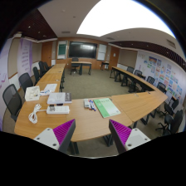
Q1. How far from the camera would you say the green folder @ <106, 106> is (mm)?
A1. Around 766 millimeters

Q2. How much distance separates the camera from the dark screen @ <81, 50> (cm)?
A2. Around 491.8 centimeters

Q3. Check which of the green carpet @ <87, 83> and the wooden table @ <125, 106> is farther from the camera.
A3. The green carpet

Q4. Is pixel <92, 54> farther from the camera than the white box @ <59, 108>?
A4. Yes

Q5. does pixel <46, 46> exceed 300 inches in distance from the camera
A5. No

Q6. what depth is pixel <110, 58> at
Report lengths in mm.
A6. Around 6186 millimeters

